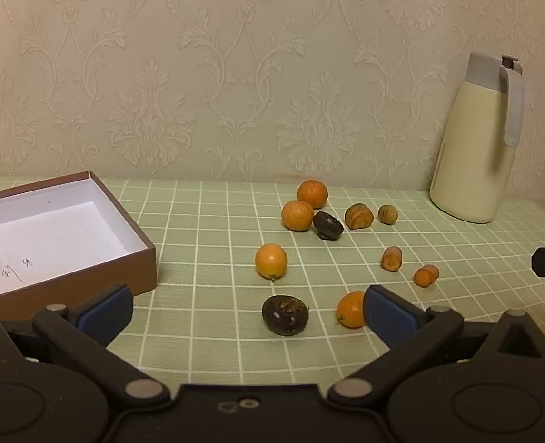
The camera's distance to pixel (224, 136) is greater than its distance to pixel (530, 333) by 46 cm.
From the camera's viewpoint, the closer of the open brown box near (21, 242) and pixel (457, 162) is the open brown box near (21, 242).
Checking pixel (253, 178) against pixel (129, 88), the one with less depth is pixel (129, 88).
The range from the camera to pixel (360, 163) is 60 cm.
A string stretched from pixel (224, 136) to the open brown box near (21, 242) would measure 34 cm.
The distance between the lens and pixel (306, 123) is 55 cm.
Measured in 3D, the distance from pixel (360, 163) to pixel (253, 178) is 19 cm.
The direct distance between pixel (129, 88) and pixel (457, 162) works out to 52 cm.
